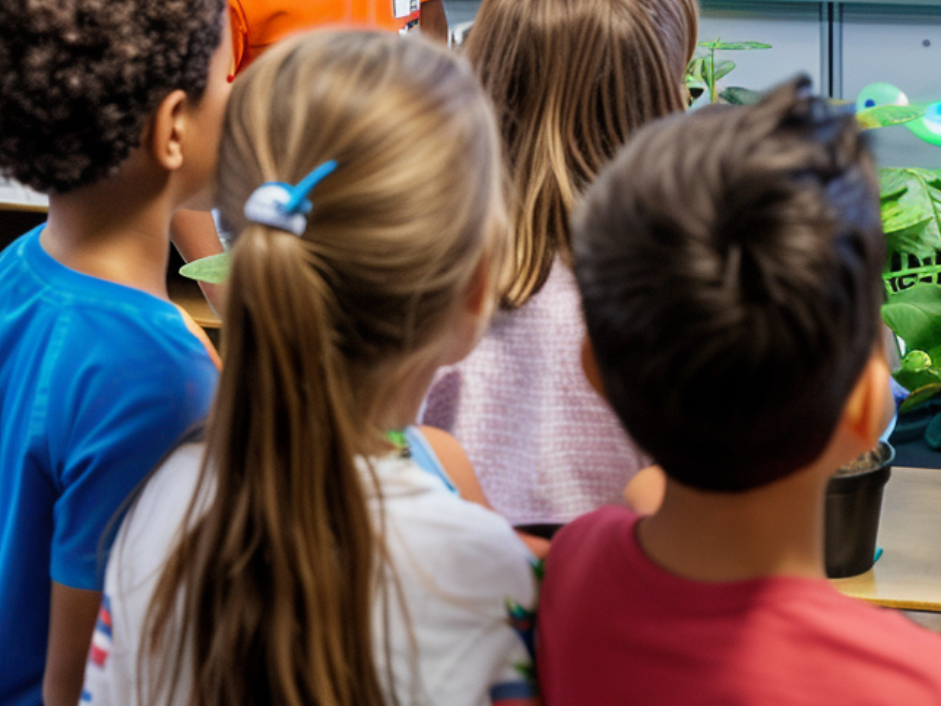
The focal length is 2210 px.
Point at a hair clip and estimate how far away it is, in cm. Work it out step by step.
Pixel: (285, 200)
Endpoints: (250, 221), (336, 168)
Apparent span = √((336 - 250)² + (221 - 168)²) = 101 px
Actual span ≈ 5.7 cm
Distance from the camera = focal length · actual span / apparent span = 2210 · 5.7 / 101 = 124.7 cm
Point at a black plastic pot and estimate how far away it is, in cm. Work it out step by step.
Pixel: (855, 515)
Endpoints: (839, 575), (880, 442)
Apparent span = √((880 - 839)² + (575 - 442)²) = 139 px
Actual span ≈ 10.1 cm
Distance from the camera = focal length · actual span / apparent span = 2210 · 10.1 / 139 = 160.6 cm
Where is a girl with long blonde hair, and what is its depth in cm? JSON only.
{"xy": [558, 138], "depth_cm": 148.8}
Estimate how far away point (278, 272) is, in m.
1.22
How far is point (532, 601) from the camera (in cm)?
123.5
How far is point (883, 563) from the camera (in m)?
1.63
